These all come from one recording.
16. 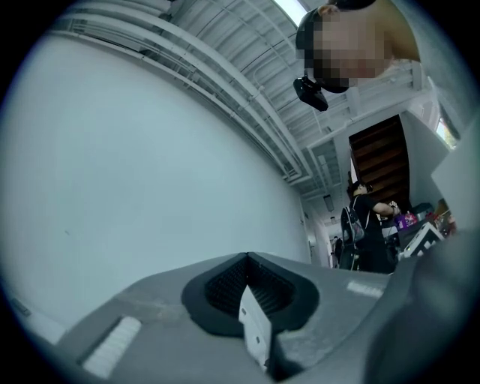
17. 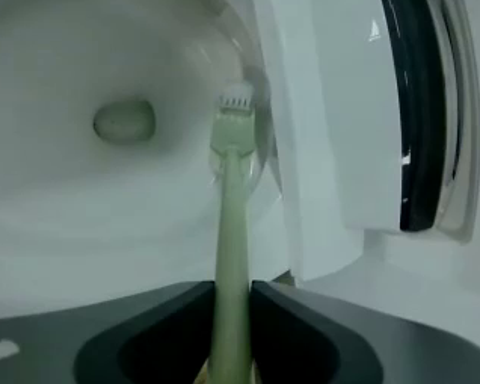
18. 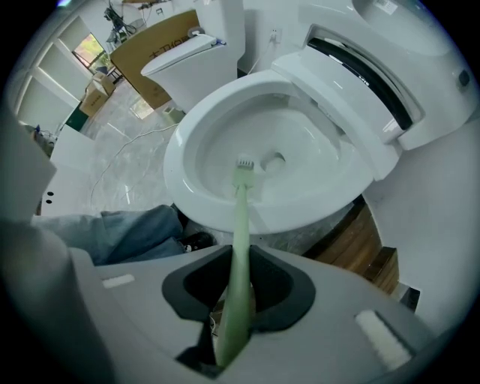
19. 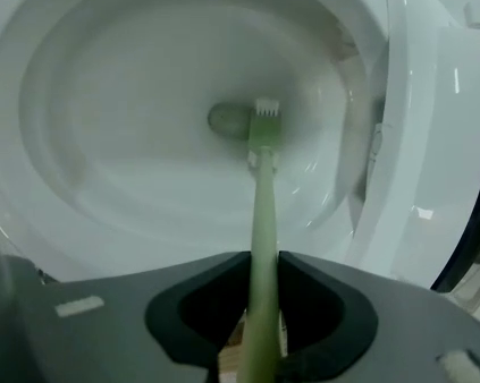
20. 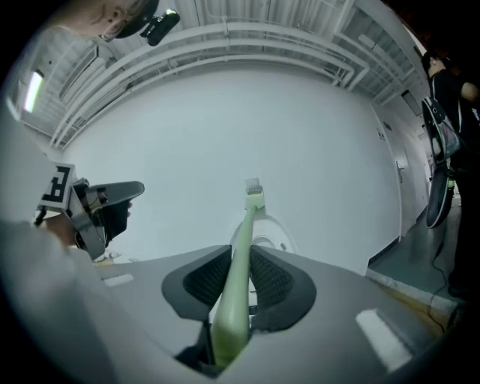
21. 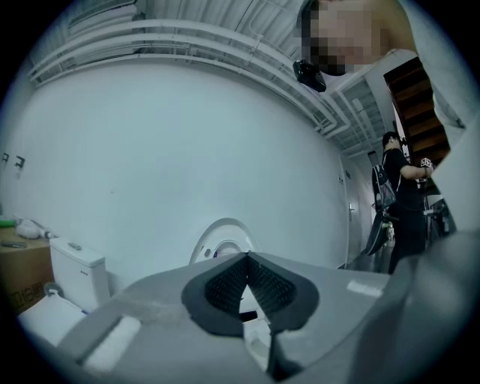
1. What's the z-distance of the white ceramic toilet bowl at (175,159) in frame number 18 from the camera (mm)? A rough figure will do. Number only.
189
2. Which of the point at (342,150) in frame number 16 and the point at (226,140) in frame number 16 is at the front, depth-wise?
point at (226,140) in frame number 16
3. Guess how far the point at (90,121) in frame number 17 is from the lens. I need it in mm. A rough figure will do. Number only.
291
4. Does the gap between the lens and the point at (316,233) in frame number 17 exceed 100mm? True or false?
True
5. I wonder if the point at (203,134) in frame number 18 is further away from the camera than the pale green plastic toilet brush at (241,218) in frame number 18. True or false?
True
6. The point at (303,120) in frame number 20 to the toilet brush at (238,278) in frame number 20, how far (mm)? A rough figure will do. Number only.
1071
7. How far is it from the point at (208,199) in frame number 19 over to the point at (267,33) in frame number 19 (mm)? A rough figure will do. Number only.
246
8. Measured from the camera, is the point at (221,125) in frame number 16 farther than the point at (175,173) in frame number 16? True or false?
True
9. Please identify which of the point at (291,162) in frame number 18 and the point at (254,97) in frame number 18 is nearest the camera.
point at (254,97) in frame number 18
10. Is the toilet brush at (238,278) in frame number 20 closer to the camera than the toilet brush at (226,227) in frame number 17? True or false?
True
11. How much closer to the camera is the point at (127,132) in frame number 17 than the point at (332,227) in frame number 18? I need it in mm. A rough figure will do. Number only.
174
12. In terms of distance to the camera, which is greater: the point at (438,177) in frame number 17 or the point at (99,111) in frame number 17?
point at (99,111) in frame number 17
